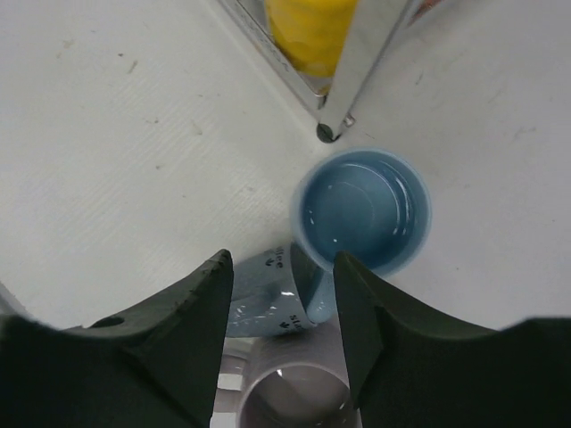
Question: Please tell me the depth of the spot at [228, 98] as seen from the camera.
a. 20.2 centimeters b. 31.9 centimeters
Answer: b.

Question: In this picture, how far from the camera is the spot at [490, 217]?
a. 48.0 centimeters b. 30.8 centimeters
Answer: b.

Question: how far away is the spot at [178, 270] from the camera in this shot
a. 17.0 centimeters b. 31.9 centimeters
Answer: b.

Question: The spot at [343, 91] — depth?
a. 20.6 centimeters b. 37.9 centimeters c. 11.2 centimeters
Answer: a.

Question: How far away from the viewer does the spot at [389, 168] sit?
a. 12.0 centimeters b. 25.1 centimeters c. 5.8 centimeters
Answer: b.

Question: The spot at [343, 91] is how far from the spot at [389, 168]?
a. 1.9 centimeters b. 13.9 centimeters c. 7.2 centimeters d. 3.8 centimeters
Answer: c.

